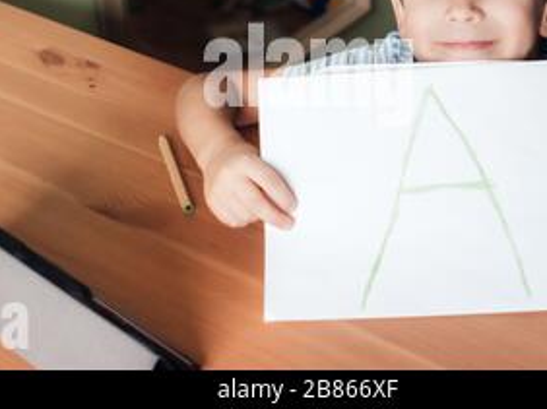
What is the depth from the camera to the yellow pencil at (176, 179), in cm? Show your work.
Edges: (160, 135), (190, 213)
Physical span parallel to the image plane ≈ 7.3 cm
Apparent span = √((190 - 160)² + (213 - 135)²) = 84 px
Focal length ≈ 1030 px
Depth = focal length · physical span / apparent span = 1030 · 7.3 / 84 = 89.5 cm
